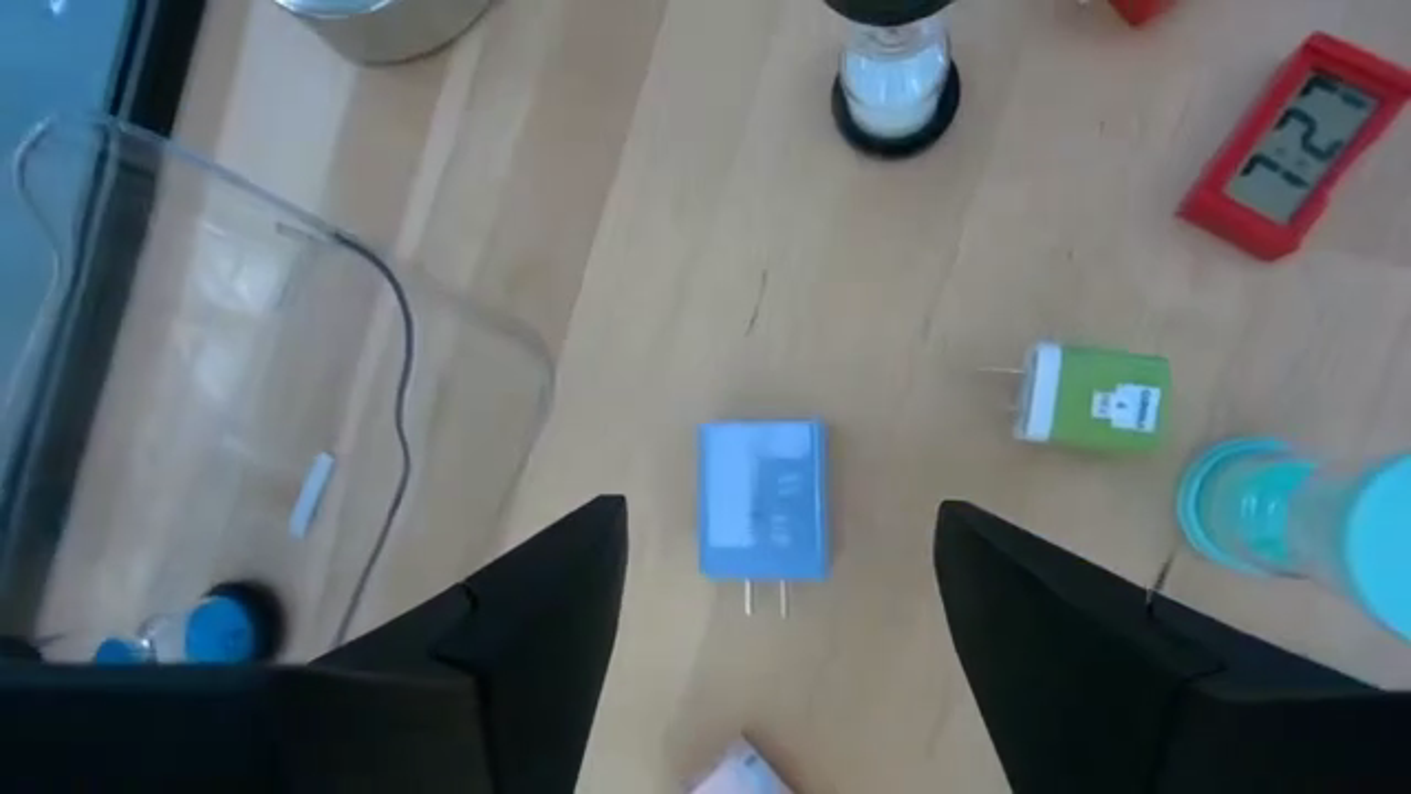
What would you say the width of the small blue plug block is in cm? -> 4.5 centimeters.
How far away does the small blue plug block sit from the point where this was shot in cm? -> 24.8 centimeters.
